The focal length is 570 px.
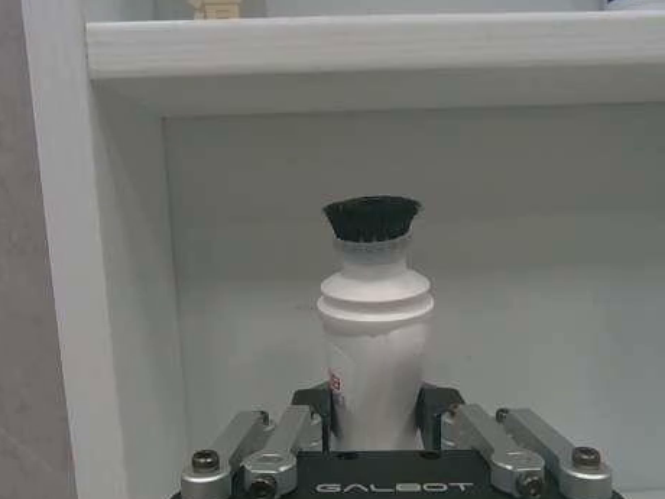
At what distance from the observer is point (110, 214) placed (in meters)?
0.18

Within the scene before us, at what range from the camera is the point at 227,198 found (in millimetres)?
259

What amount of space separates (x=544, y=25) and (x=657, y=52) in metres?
0.04

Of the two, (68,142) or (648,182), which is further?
(648,182)

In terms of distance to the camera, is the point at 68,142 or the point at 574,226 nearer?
the point at 68,142

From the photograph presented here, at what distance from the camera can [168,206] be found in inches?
10.03

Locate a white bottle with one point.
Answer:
[376,337]

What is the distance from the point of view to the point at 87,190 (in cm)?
17.1

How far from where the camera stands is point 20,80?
0.875ft

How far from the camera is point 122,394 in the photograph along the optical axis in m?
0.18

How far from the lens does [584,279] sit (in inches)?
10.45

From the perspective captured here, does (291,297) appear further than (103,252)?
Yes

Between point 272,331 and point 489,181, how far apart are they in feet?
0.40

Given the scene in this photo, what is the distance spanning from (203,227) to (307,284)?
0.178ft

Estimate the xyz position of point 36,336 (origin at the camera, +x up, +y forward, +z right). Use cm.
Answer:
(-4.3, 27.8, -14.5)

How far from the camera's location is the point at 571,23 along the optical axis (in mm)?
176

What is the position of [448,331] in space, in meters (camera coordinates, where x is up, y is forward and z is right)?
(-0.039, 0.269, 0.056)

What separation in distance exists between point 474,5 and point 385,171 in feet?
0.27
